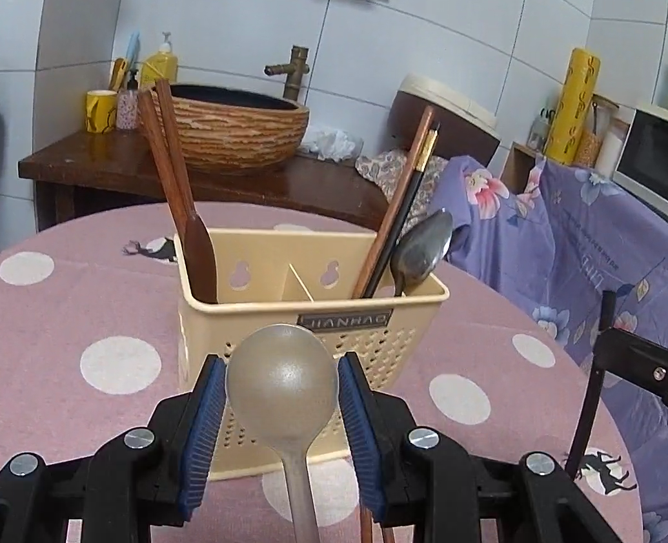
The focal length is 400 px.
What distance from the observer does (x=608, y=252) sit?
2.448 feet

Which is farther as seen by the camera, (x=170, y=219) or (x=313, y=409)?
(x=170, y=219)

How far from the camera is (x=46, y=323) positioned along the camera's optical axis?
29.5 cm

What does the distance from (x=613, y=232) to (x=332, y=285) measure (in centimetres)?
81.6

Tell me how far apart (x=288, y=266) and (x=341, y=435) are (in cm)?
12.7

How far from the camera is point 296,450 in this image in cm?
11.0

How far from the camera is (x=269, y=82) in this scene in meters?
1.012

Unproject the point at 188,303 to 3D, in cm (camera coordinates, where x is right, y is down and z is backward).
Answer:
(-5.8, 1.3, -15.2)

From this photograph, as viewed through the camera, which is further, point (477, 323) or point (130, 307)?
point (477, 323)

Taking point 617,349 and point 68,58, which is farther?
point 68,58

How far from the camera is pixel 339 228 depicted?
651 millimetres

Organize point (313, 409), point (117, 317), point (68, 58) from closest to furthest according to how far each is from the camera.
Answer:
point (313, 409) → point (117, 317) → point (68, 58)

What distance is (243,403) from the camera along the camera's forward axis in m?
0.113

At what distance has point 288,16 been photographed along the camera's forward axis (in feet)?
3.021

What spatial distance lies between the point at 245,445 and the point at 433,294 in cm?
14.8

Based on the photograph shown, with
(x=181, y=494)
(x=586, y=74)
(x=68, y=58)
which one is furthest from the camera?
(x=586, y=74)

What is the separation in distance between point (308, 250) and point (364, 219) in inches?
19.99

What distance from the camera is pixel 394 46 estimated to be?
0.999 m

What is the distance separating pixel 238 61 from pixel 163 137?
37.92 inches

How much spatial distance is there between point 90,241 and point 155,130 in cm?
34.5

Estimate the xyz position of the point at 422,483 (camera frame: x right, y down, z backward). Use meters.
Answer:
(0.019, 0.042, -0.071)

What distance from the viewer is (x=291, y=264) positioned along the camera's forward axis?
0.242 meters

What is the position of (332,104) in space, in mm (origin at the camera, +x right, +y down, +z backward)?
(4, -478, -1068)
